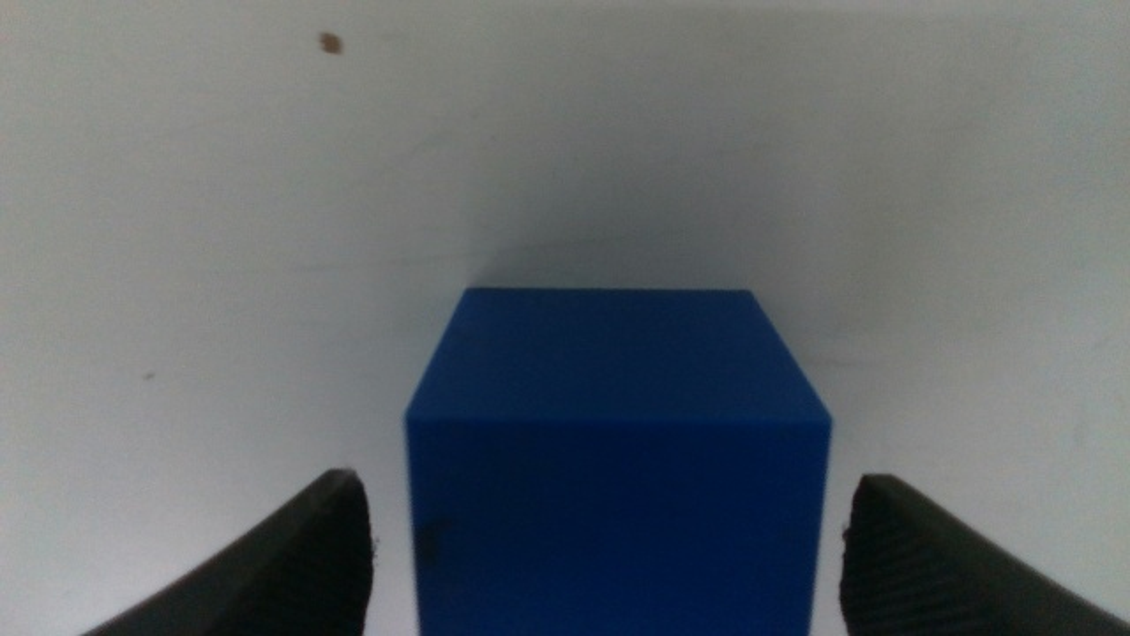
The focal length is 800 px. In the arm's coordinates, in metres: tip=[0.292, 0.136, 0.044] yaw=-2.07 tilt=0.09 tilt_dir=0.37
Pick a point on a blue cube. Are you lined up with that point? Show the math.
Blue cube: pixel (618, 463)
Going straight down, the gripper lands at: (608, 529)
Gap right in the picture: about 0.001 m
Gap up in the picture: about 0.015 m
Picture right, in the arm's axes = (cos(yaw), sin(yaw)) = (cos(-2.07), sin(-2.07)) = (-0.479, -0.878)
Picture up, in the arm's axes = (-sin(yaw), cos(yaw)) = (0.878, -0.479)
Move = gap right * picture right + gap up * picture up = 0.001 * (-0.479, -0.878) + 0.015 * (0.878, -0.479) = (0.013, -0.008) m
Target = tip + move = (0.292, 0.136) + (0.013, -0.008) = (0.305, 0.128) m
Distance to move = sqrt(0.013^2 + (-0.008)^2) = 0.015 m
Lined up (within 0.02 m)? 0.015 < 0.02, so yes
